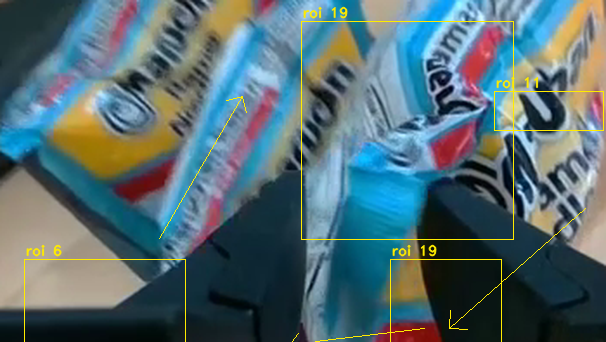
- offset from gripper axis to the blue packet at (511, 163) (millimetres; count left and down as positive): [-31, -5]
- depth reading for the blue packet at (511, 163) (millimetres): 112
